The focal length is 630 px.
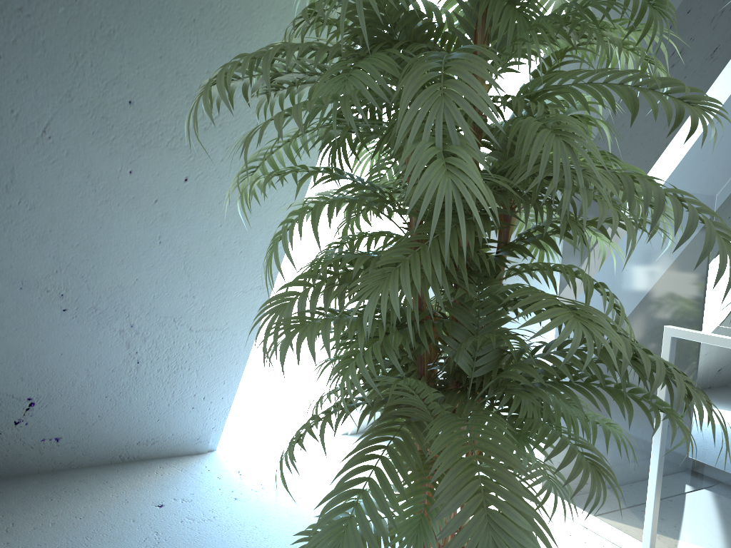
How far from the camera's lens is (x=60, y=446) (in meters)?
2.59

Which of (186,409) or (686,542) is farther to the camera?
(186,409)

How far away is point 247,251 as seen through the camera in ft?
7.31

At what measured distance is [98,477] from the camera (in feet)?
8.71

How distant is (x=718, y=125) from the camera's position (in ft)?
6.66

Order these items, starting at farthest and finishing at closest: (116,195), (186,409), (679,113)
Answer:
(186,409) → (116,195) → (679,113)

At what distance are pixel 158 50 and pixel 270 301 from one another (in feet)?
2.88

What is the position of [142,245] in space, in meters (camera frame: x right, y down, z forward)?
(-0.72, -0.09, 2.05)

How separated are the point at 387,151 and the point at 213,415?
71.5 inches

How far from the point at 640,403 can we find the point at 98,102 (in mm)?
1481

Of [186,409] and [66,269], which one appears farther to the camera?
[186,409]

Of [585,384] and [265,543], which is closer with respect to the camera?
[585,384]

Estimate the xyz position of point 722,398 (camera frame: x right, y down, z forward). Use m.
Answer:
(1.13, 0.39, 2.01)

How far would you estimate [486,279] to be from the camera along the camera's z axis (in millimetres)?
1253

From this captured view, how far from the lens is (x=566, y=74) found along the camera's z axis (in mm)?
1184

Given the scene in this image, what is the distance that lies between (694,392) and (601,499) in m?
1.63

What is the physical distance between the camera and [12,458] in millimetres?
2537

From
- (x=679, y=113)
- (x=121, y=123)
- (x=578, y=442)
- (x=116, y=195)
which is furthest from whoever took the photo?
(x=116, y=195)

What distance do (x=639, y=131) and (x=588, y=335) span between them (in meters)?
1.68

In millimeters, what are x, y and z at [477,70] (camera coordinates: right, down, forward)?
(165, -297, 927)

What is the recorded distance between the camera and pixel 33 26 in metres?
1.50

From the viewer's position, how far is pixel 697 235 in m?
2.09

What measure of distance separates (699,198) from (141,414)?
7.44ft
